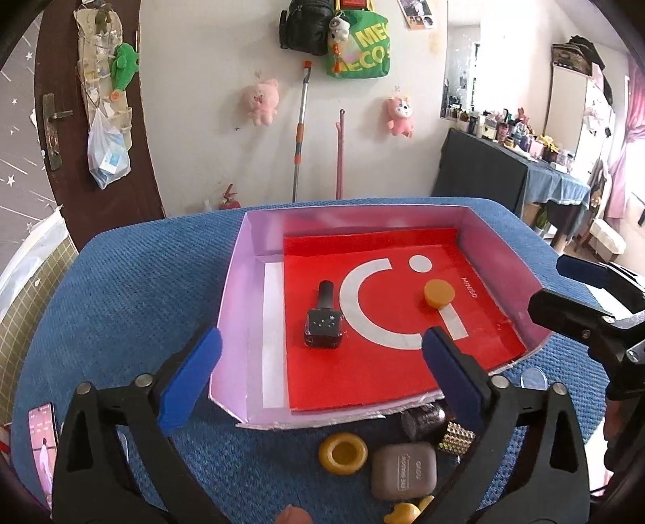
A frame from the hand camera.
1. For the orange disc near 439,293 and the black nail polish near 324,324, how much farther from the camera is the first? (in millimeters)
34 millimeters
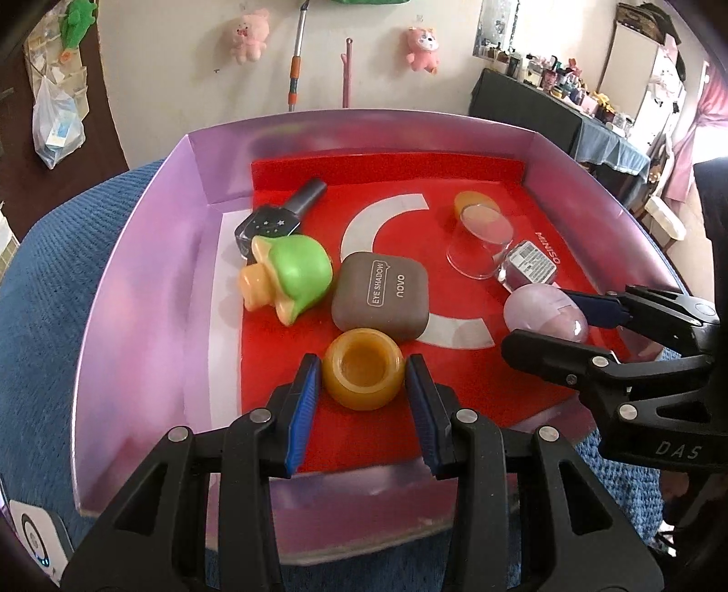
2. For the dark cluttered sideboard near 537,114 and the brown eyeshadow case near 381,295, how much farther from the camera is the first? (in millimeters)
737 millimeters
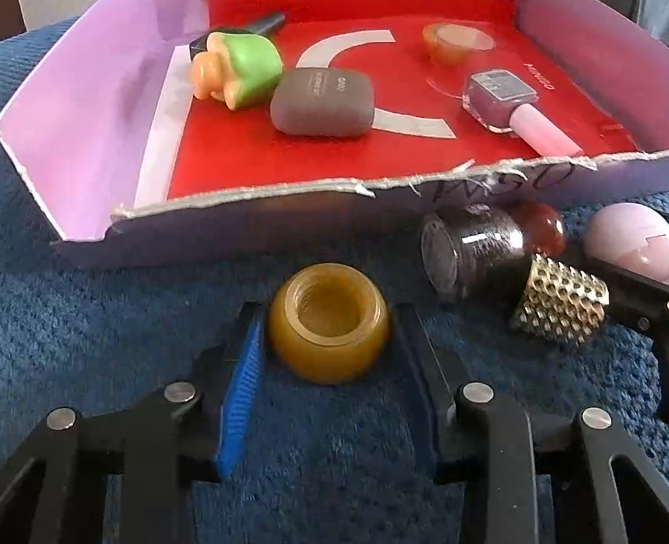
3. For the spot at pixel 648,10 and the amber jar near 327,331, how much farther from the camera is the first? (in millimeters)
625 millimeters
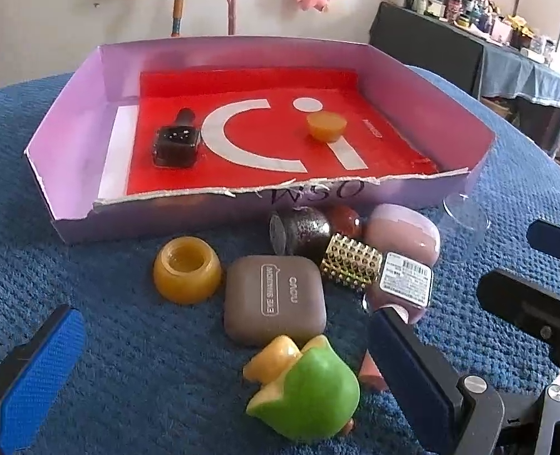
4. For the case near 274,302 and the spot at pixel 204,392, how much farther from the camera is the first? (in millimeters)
21 millimeters
